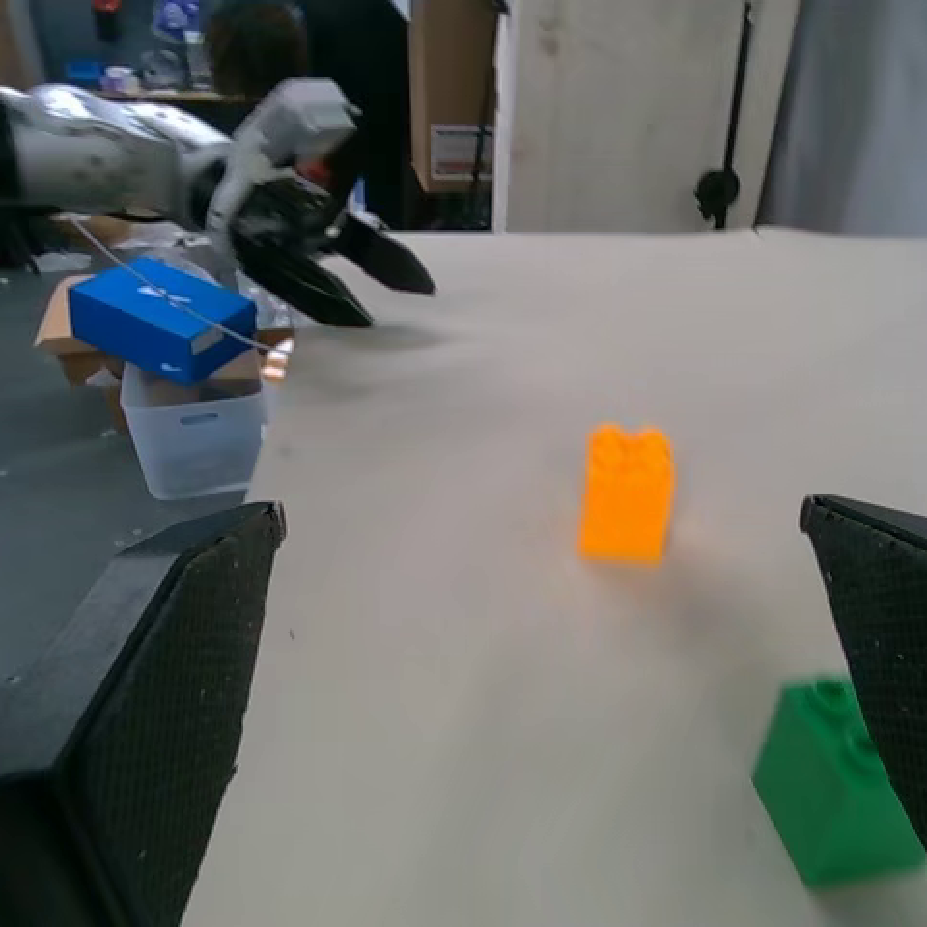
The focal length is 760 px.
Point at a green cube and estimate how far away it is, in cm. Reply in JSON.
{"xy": [829, 800], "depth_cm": 16.9}
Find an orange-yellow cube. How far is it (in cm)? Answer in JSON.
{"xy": [628, 497], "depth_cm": 26.8}
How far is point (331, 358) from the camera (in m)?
0.436
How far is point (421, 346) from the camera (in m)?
0.457
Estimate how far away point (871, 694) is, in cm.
8.7
